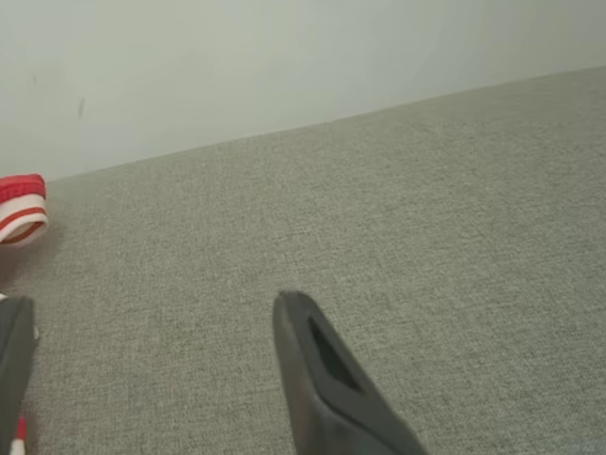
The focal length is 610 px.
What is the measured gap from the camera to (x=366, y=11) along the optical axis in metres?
0.533

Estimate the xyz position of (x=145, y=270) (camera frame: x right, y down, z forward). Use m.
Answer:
(-0.072, 0.020, 0.271)

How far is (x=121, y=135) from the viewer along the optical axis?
1.765 ft

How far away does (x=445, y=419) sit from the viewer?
198 mm

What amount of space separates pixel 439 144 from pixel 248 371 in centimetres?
20.0

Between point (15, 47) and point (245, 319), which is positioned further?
point (15, 47)

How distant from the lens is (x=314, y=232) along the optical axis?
28.7 cm

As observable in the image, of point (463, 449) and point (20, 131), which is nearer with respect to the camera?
point (463, 449)

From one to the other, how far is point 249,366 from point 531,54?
0.468 meters

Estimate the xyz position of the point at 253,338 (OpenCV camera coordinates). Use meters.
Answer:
(-0.019, 0.042, 0.230)

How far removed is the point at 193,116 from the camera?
54.4cm

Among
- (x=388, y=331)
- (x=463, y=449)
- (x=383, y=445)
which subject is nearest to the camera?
(x=383, y=445)

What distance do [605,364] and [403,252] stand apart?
85 millimetres

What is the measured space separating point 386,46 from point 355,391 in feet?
1.640

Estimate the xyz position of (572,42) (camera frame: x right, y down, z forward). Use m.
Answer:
(0.229, -0.160, 0.583)

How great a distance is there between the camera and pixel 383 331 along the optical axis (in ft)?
0.756

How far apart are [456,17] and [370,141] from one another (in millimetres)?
229

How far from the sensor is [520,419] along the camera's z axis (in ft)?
0.650

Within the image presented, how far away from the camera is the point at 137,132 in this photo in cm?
54.0

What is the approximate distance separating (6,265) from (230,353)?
0.140 metres

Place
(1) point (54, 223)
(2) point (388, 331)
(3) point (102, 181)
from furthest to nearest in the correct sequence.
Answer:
(3) point (102, 181), (1) point (54, 223), (2) point (388, 331)

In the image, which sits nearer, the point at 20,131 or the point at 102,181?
the point at 102,181

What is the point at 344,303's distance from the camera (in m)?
0.244
